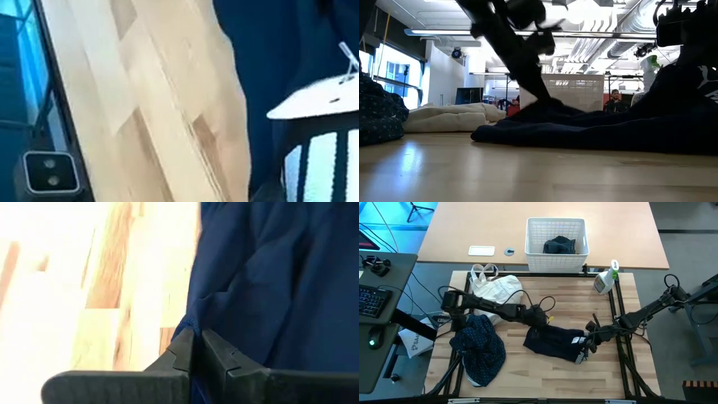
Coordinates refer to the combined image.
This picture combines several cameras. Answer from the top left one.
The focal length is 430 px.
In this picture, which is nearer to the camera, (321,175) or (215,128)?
(321,175)

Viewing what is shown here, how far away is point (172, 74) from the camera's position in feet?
1.10

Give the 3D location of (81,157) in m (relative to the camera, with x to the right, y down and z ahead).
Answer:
(-0.091, 0.055, 0.422)

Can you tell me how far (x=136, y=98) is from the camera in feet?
1.21

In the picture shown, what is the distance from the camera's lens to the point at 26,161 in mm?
389

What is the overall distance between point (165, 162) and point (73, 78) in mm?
184

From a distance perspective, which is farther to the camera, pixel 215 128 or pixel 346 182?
pixel 215 128

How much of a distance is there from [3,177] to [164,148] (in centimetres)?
230.8

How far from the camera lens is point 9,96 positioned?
2774 mm

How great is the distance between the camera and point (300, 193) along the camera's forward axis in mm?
89

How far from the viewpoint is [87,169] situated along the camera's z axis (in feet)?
1.36

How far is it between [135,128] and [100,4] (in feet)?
0.48

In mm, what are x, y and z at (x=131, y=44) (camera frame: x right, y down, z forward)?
(-40, -49, 388)

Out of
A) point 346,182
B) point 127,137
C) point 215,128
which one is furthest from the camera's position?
point 127,137

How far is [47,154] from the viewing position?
0.40 metres

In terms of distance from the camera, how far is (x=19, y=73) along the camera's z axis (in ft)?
9.60

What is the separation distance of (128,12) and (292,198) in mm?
333

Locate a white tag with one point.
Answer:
[357,88]
